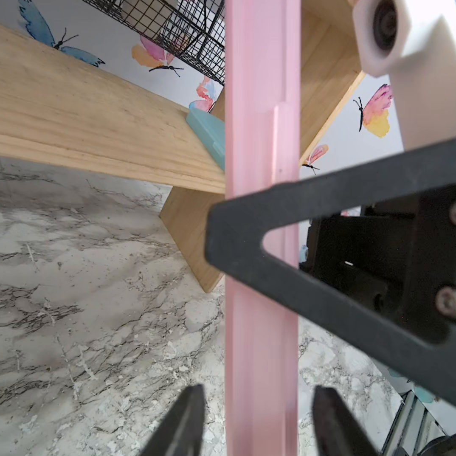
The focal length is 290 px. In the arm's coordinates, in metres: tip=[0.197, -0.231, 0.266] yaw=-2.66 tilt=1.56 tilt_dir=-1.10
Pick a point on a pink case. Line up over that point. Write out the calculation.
Pink case: pixel (264, 0)
Spot straight below the gripper: (258, 399)
Offset right in the picture ~ -0.058 m (as if seen from straight overhead; perspective puts the point's pixel right of the landing spot)
Offset up in the picture ~ 0.037 m
Picture right, in the arm's axes = (cos(yaw), sin(yaw)) = (cos(-2.66), sin(-2.66)) = (-0.886, -0.463)
Picture up, in the arm's axes = (-sin(yaw), cos(yaw)) = (0.463, -0.886)
Move = offset right * picture right + offset up * picture up = -0.058 * (-0.886, -0.463) + 0.037 * (0.463, -0.886) = (0.069, -0.006) m
Goal = tip + move = (0.197, -0.231) + (0.069, -0.006) = (0.266, -0.237) m
Distance to move = sqrt(0.069**2 + (-0.006)**2) = 0.069 m
Lined up before moving (within 0.02 m)? 0.069 >= 0.02, so no
